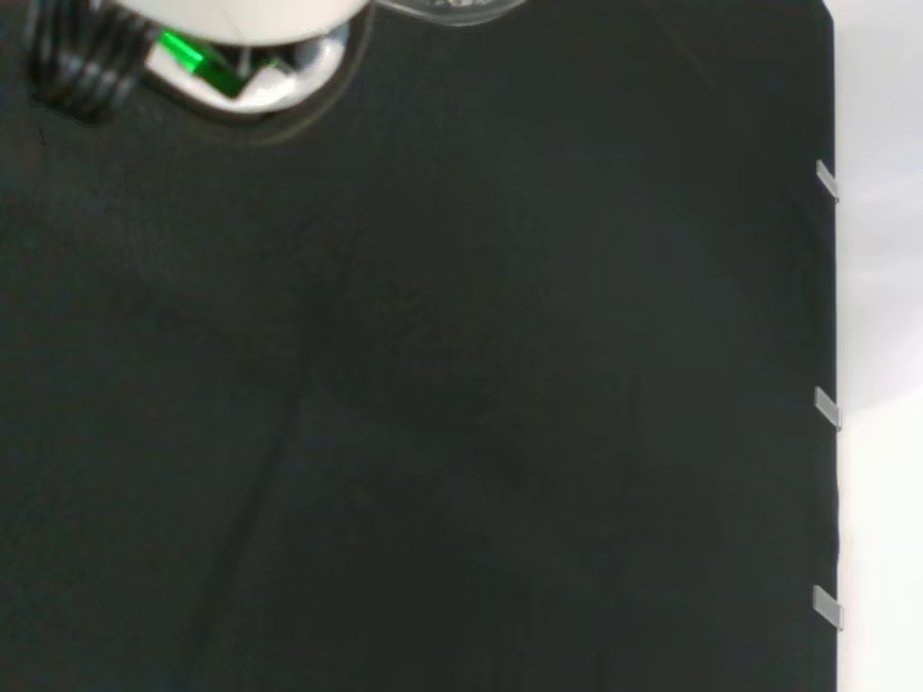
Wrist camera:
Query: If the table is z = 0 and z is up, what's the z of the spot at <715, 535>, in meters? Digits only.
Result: 0.000
